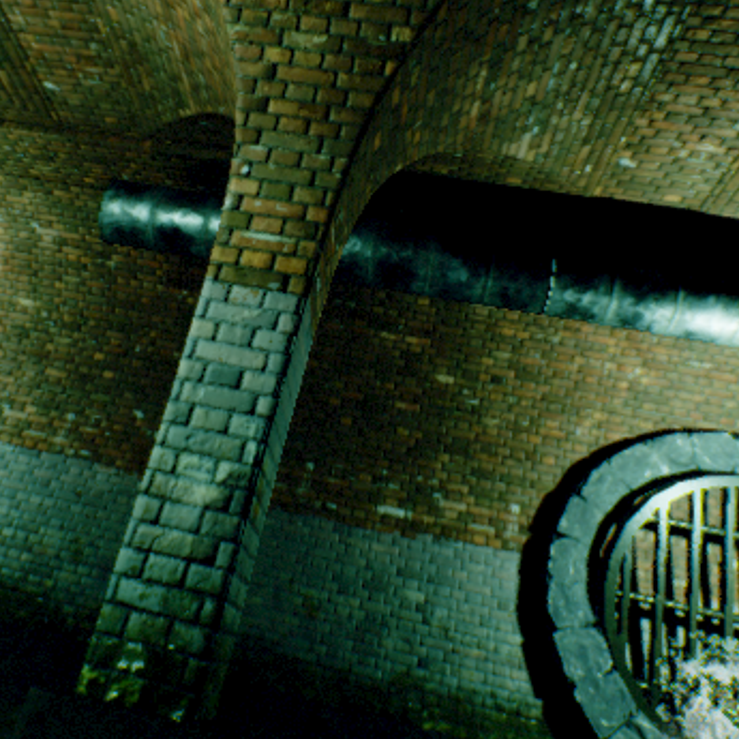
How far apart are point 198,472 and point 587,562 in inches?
217

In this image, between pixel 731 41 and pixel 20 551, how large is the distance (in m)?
7.84

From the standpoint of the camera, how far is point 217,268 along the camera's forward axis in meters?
2.99

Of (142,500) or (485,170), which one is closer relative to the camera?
(142,500)

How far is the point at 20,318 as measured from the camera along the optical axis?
26.3 ft

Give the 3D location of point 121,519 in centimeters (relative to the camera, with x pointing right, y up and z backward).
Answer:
(-268, -154, -754)

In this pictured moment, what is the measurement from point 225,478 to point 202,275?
5.35 meters

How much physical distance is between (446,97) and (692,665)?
572cm

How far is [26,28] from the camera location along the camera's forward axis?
505cm

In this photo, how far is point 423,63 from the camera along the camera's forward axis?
343 centimetres

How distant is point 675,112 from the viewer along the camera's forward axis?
489 cm

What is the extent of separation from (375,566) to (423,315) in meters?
2.61

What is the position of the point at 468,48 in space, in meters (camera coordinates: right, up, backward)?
(0.56, 1.83, -3.69)

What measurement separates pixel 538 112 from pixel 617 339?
3350 millimetres

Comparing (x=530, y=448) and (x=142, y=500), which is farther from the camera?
(x=530, y=448)

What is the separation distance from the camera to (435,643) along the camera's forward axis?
724 cm

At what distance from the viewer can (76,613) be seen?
721 cm

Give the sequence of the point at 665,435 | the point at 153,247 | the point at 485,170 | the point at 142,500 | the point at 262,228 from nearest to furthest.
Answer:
1. the point at 142,500
2. the point at 262,228
3. the point at 485,170
4. the point at 153,247
5. the point at 665,435

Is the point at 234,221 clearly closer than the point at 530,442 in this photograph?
Yes

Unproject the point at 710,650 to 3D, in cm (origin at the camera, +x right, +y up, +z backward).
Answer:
(317, -254, -730)

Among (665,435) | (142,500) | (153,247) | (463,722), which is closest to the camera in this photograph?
(142,500)

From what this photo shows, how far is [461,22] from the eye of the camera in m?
3.44

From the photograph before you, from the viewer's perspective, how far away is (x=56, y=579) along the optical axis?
7309 millimetres
